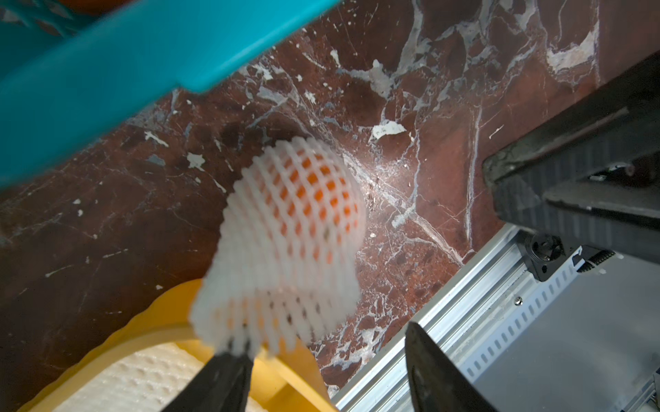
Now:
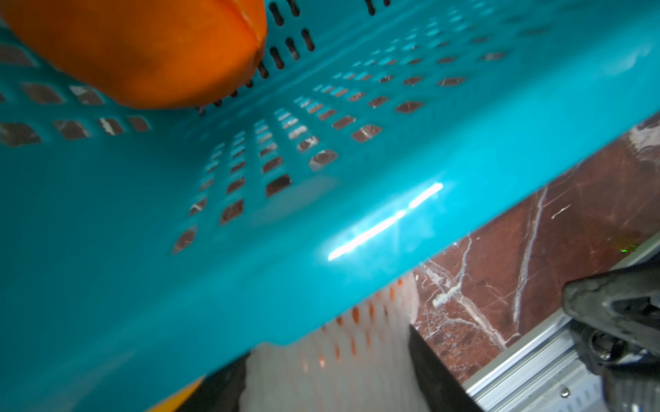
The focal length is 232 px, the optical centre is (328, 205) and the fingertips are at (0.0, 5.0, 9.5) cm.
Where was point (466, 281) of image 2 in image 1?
[420, 201]
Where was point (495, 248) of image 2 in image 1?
[442, 168]
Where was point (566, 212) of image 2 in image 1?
[501, 132]
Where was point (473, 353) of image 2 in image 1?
[434, 271]
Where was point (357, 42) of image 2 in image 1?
out of view
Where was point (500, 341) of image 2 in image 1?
[457, 258]
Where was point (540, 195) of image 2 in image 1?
[476, 116]
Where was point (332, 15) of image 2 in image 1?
out of view
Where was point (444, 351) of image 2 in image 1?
[408, 271]
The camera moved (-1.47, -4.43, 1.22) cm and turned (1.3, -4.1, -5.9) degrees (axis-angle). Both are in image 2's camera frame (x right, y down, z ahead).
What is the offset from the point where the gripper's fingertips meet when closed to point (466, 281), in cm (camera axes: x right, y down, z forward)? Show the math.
Same point in image 1: (420, 201)
Lens distortion: small, but non-square pixels can throw off triangulation
Depth by eye ≈ 17.6 cm
Right of the camera ≈ 10.5 cm
Down from the camera ≈ 5.4 cm
From the fingertips = (right, down, depth) − fingertips = (10.5, 5.4, 17.6) − (0.0, 5.0, 9.5) = (10.5, 0.4, 8.1) cm
Between the fingers? no
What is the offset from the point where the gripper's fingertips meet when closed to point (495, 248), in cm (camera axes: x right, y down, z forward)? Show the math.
Same point in image 1: (442, 168)
Lens distortion: small, but non-square pixels can throw off triangulation
Depth by eye ≈ 17.5 cm
Right of the camera ≈ 12.7 cm
Down from the camera ≈ 3.1 cm
From the fingertips = (right, down, depth) − fingertips = (12.7, 3.1, 17.5) − (0.0, 5.0, 9.5) = (12.7, -1.9, 8.0) cm
Between the fingers? no
